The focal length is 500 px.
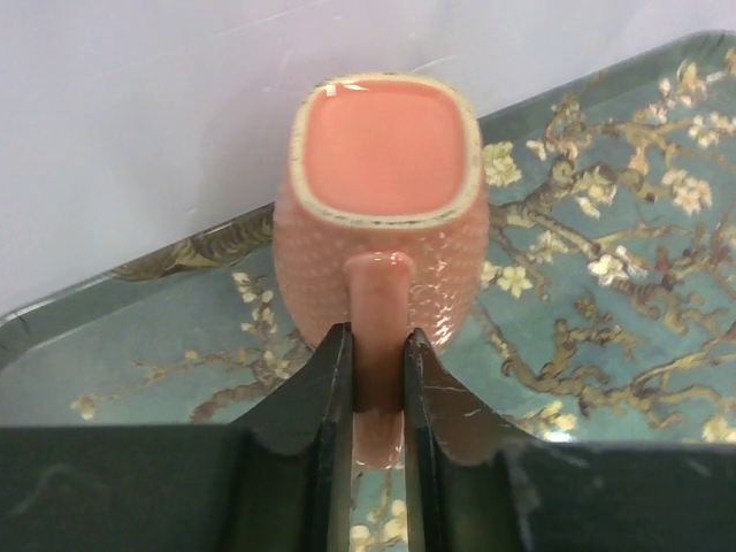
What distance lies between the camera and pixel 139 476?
0.032 metres

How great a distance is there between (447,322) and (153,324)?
13.3cm

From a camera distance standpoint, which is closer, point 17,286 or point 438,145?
point 438,145

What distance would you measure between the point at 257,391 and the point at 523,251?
0.137 m

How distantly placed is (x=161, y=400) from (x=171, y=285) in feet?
0.163

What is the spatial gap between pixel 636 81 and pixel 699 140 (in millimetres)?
47

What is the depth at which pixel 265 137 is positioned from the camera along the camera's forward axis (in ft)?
0.625

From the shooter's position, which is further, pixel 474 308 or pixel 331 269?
pixel 474 308

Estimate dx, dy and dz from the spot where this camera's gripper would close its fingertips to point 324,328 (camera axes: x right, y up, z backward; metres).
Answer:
(-0.016, 0.004, 0.000)

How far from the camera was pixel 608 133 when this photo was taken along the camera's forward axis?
26.1cm

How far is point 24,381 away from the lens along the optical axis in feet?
0.677

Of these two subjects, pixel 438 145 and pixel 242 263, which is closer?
pixel 438 145

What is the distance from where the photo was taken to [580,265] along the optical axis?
0.765 feet

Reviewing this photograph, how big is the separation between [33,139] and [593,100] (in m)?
0.256

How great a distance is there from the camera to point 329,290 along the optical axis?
137 mm

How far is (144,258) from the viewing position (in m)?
0.213

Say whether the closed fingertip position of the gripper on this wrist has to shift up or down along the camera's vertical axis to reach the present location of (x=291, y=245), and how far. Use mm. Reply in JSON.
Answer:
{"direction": "up", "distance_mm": 28}

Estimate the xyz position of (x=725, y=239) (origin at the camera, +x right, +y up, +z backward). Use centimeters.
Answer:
(17.8, 1.8, -24.2)

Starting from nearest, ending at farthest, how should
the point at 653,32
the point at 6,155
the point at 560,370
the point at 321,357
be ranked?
the point at 321,357, the point at 6,155, the point at 560,370, the point at 653,32

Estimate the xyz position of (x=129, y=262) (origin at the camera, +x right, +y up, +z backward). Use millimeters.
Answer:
(-101, 6, -212)

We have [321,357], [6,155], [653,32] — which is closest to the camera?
[321,357]

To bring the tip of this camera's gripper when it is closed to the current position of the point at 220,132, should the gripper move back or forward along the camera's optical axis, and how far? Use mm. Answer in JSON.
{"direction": "forward", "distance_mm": 29}

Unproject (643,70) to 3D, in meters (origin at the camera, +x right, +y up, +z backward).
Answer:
(0.152, 0.114, -0.270)

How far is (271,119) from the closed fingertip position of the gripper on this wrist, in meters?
0.094

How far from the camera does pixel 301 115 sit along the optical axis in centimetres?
13.2

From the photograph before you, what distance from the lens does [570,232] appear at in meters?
0.239

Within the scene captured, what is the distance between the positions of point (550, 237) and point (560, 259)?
1.2 centimetres
